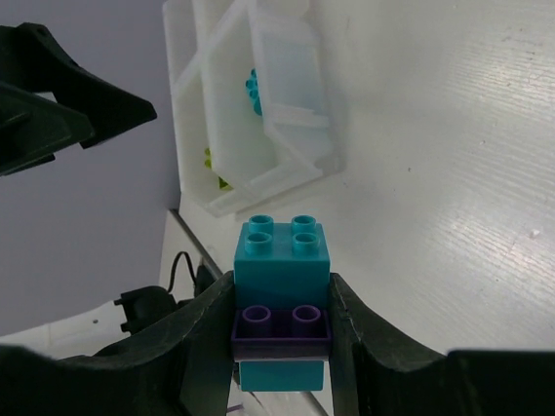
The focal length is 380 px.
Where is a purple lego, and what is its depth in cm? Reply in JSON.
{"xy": [266, 333], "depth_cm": 12.0}
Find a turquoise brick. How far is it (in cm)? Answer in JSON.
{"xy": [260, 375], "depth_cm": 13.6}
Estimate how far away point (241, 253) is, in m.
0.126
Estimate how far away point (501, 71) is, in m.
0.249
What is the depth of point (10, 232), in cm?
66.7
